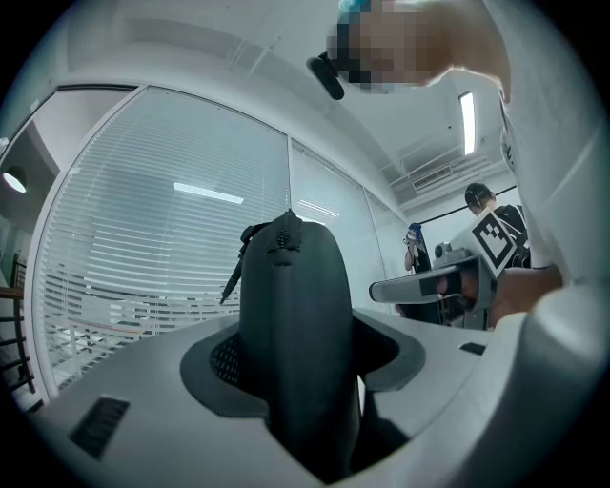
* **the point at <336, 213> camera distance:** 1070 mm.
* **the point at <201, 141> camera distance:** 512 mm.
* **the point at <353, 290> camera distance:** 950 mm.
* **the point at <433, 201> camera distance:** 2464 mm.
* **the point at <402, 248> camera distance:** 2091 mm.
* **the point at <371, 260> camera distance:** 1234 mm.
